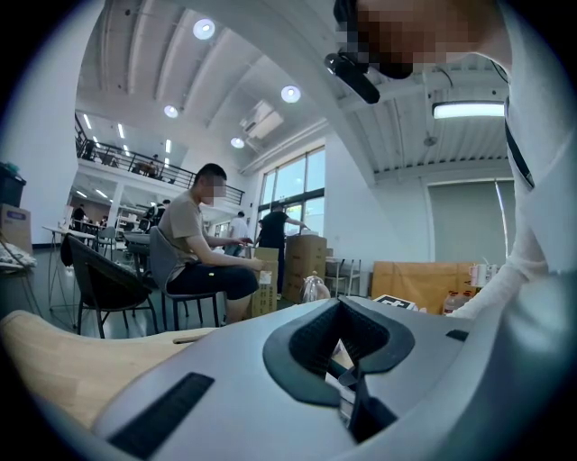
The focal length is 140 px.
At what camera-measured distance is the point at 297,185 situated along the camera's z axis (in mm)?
4665

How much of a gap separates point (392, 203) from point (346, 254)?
4.847 feet

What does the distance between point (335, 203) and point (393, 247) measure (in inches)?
65.85

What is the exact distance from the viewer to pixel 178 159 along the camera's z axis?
4.609 meters

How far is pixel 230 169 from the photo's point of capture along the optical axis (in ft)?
20.118

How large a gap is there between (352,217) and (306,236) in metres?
1.557

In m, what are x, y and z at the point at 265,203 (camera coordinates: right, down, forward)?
(-1.093, -1.110, 5.577)

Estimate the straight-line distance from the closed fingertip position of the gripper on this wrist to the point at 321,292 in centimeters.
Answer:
55.9

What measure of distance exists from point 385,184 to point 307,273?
256.6cm

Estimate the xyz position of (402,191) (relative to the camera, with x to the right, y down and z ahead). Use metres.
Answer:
(2.325, -0.823, 2.342)

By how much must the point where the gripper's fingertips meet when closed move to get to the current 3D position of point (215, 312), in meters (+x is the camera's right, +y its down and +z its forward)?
(-0.591, 0.584, 0.767)

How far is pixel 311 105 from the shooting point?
3.561m

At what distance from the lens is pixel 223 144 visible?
5628mm

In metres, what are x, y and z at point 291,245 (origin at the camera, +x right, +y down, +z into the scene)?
(0.000, 0.243, 2.187)

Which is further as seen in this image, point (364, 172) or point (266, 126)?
point (266, 126)

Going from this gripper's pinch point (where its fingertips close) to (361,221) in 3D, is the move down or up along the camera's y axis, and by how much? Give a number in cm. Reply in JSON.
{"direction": "up", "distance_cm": 26.1}

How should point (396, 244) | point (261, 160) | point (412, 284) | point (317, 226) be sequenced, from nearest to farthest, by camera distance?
point (412, 284) < point (396, 244) < point (317, 226) < point (261, 160)

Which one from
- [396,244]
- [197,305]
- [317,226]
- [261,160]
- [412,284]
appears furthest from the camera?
[261,160]

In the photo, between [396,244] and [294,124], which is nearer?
[396,244]

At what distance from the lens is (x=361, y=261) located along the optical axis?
2658 millimetres

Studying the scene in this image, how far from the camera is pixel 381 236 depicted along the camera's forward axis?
2511 mm

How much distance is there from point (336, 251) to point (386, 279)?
121.2 centimetres

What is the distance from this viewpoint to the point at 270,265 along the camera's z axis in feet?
3.692

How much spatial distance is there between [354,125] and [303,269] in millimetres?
2216

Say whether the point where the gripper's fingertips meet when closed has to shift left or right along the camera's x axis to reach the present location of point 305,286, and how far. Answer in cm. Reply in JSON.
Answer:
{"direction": "right", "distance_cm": 6.1}

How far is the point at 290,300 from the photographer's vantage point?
1.974m

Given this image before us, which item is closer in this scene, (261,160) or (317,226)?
(317,226)
